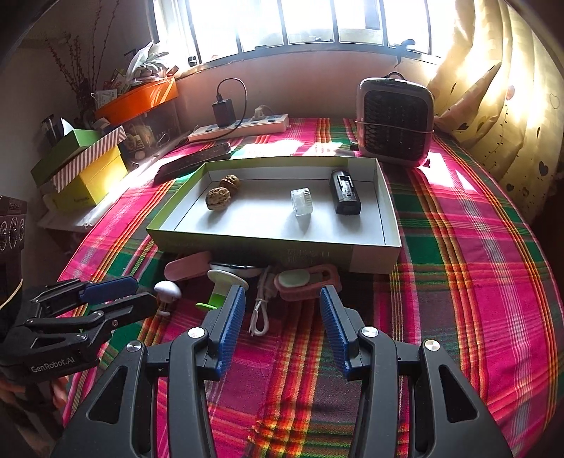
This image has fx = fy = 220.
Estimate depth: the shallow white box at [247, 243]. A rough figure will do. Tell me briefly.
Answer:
About 17cm.
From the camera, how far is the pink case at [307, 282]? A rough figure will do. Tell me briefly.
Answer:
The camera is 15cm from the pink case at [307, 282].
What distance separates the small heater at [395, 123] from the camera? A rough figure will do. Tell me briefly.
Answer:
Maybe 24cm.
